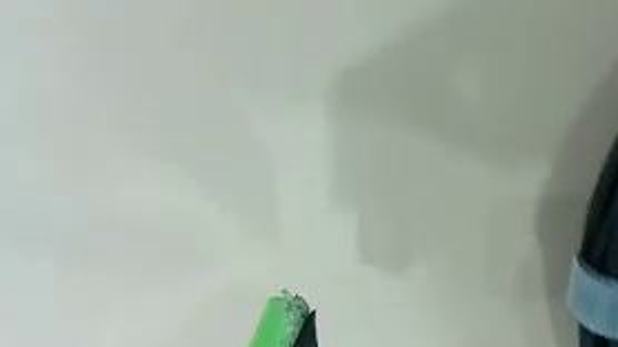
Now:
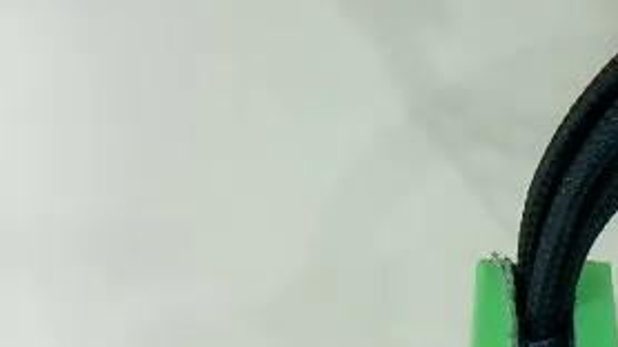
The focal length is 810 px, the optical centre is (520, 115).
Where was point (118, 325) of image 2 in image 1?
out of view
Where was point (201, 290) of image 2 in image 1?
out of view
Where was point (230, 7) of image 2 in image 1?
out of view
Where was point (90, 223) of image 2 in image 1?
out of view
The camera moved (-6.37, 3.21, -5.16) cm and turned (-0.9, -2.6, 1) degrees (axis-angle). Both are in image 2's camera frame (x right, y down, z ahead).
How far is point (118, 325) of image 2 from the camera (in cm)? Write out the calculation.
Same point in image 1: out of view, so can't triangulate
Depth by eye ~ 27.8 cm
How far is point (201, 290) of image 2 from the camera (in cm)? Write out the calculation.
Same point in image 1: out of view, so can't triangulate
Depth by eye ~ 26.5 cm
